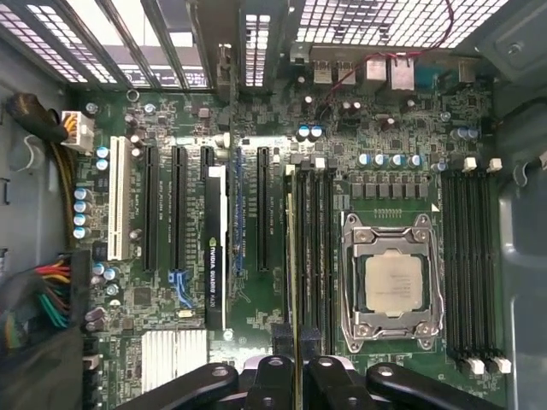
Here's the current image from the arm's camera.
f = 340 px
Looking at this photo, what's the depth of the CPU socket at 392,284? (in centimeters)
Its depth is about 24.8 centimeters.

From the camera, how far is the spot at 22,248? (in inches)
Around 7.7 inches.

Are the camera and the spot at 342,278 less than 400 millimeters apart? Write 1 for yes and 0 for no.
1

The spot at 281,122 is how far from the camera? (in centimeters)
About 25.7 centimeters from the camera.

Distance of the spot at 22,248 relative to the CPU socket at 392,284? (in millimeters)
Best guess: 243 millimeters.

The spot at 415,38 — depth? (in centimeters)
Its depth is about 21.8 centimeters.

